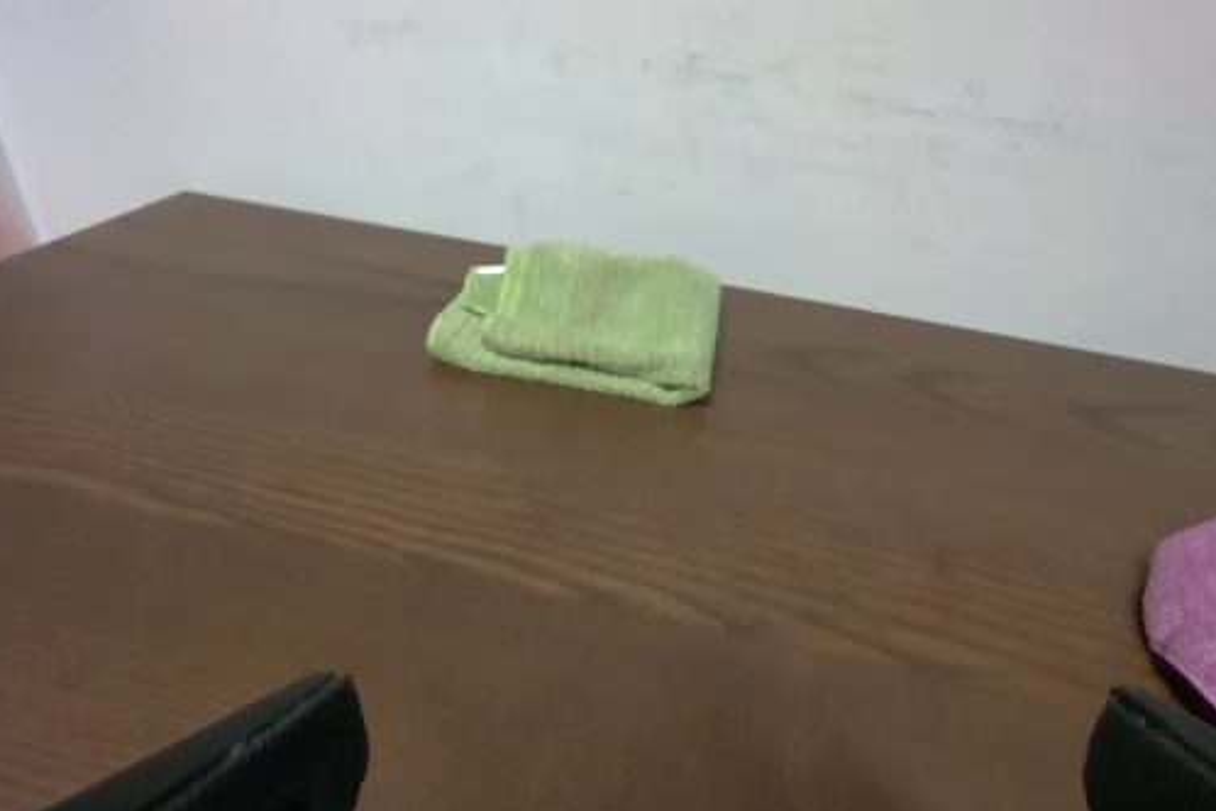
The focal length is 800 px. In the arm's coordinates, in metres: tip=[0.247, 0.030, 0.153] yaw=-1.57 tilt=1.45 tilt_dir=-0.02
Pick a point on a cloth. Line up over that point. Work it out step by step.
Cloth: at (594, 318)
Spot straight below the gripper: below the picture
Error right in the picture ≈ -0.063 m
Error up in the picture ≈ 0.382 m
Picture right, in the arm's axes = (cos(yaw), sin(yaw)) = (cos(-1.57), sin(-1.57)) = (0.001, -1.000)
Picture up, in the arm's axes = (-sin(yaw), cos(yaw)) = (1.000, 0.001)
Move = error right × picture right + error up × picture up = -0.063 × (0.001, -1.000) + 0.382 × (1.000, 0.001) = (0.382, 0.063) m
Target = tip + move = (0.247, 0.030) + (0.382, 0.063) = (0.629, 0.093) m
Length of the move = √(0.382² + 0.063²) = 0.387 m
Lined up already (within 0.02 m)? 0.387 ≥ 0.02, so no
